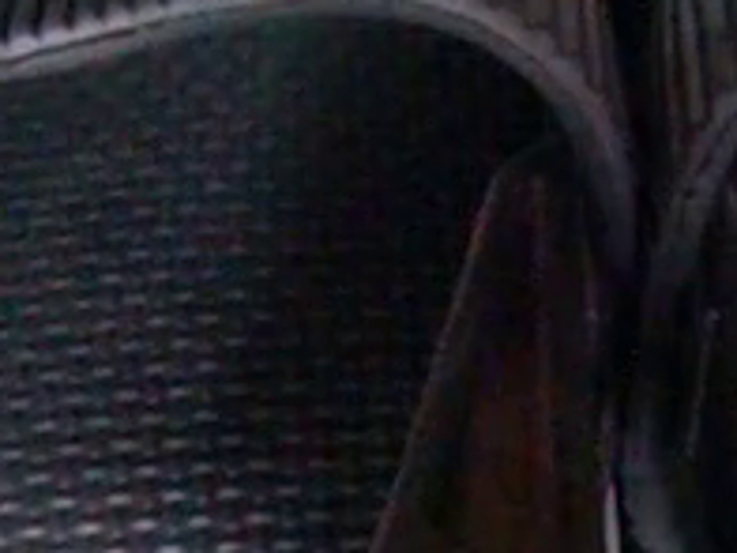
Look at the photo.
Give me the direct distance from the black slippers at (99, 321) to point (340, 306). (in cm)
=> 3.9 centimeters
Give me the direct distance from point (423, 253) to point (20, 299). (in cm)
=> 6.6 centimeters
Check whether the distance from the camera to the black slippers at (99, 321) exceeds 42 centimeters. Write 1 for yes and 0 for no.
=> 0
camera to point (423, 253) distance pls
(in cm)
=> 21.4 centimeters
